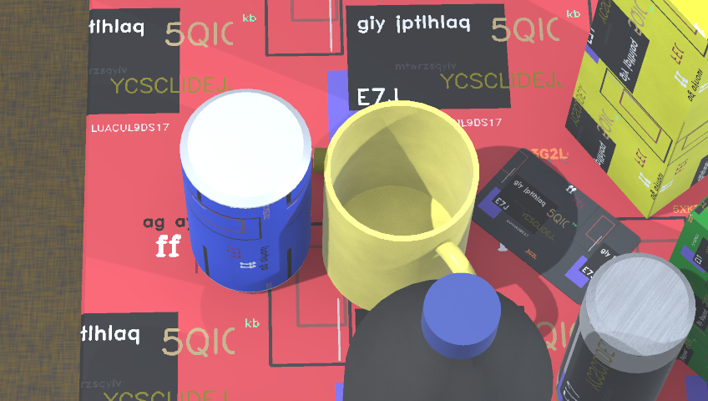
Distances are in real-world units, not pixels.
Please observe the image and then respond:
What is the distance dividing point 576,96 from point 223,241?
0.217 m

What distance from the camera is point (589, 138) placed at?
3.808 feet

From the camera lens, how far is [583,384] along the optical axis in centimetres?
105.5

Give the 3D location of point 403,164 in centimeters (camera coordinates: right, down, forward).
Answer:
(2.7, -2.0, 113.4)

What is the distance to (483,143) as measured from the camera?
1177mm

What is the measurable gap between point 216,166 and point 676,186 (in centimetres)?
27.1

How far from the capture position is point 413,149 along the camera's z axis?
3.657 feet

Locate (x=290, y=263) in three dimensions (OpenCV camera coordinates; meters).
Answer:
(-0.034, 0.034, 1.118)

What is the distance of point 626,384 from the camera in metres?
1.028

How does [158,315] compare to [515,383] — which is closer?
[515,383]

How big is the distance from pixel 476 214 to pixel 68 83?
109.4cm

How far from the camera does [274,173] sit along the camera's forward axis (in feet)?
3.385

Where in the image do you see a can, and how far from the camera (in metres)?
(627, 331), 0.989 metres

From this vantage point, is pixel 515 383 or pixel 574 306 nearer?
pixel 515 383

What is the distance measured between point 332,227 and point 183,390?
0.409ft

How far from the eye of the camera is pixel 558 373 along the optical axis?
111.3 centimetres

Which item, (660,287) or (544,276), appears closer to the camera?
(660,287)

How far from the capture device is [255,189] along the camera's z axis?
1028mm
